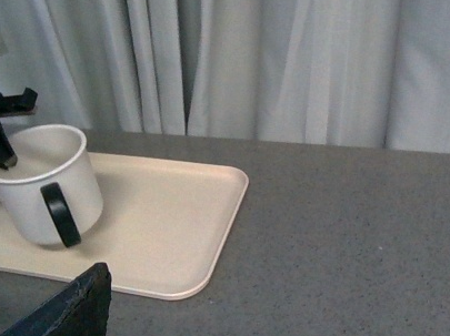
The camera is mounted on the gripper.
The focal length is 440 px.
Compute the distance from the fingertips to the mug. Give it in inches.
It measures 14.2 inches.
